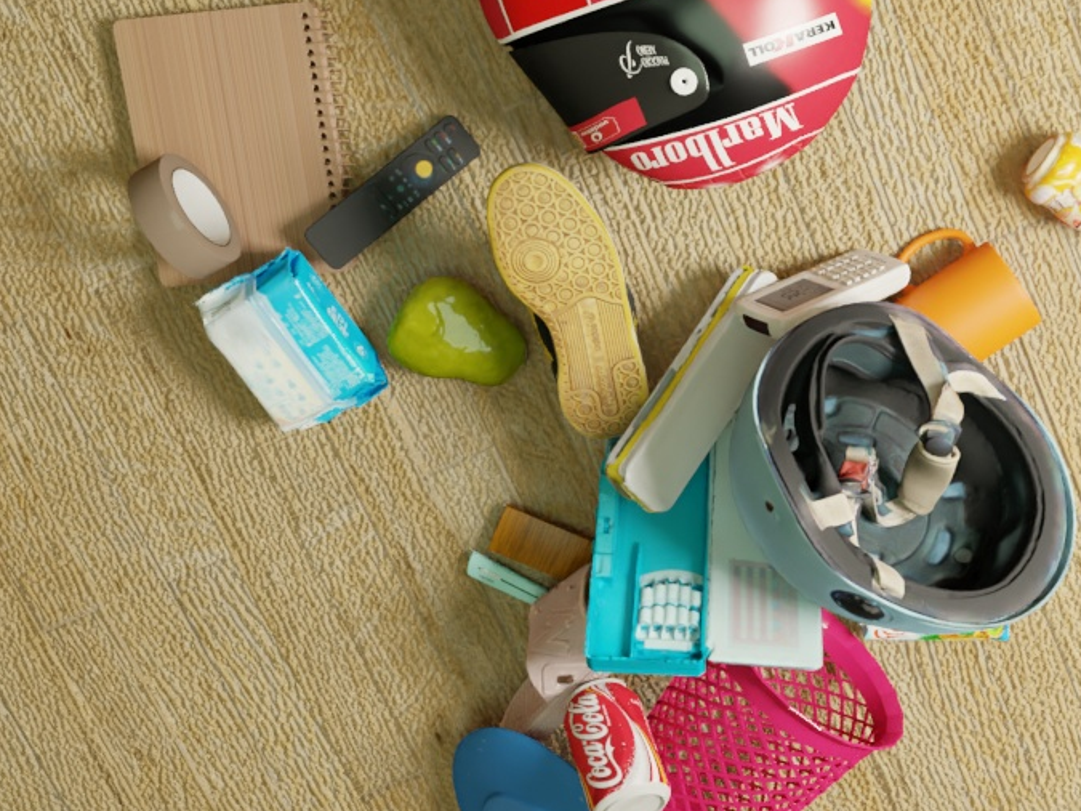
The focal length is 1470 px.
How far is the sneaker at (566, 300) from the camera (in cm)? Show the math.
Opposite edges: (506, 170), (623, 431)
Actual size across the line of sight ≈ 21.9 cm
Size in the image = √((623 − 506)² + (431 − 170)²) = 286 px
Depth = focal length × actual size / size in the image = 1470 × 21.9 / 286 = 112.6 cm
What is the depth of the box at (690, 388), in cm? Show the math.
Opposite edges: (775, 276), (626, 497)
Actual size across the line of sight ≈ 20.7 cm
Size in the image = √((775 − 626)² + (497 − 276)²) = 267 px
Depth = focal length × actual size / size in the image = 1470 × 20.7 / 267 = 114.0 cm
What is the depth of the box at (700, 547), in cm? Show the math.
Opposite edges: (587, 610), (823, 610)
Actual size across the line of sight ≈ 18.5 cm
Size in the image = 823 − 587 = 236 px
Depth = focal length × actual size / size in the image = 1470 × 18.5 / 236 = 115.2 cm
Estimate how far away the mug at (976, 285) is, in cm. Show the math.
Opposite edges: (904, 245), (1028, 331)
Actual size across the line of sight ≈ 12.0 cm
Size in the image = √((1028 − 904)² + (331 − 245)²) = 151 px
Depth = focal length × actual size / size in the image = 1470 × 12.0 / 151 = 116.8 cm
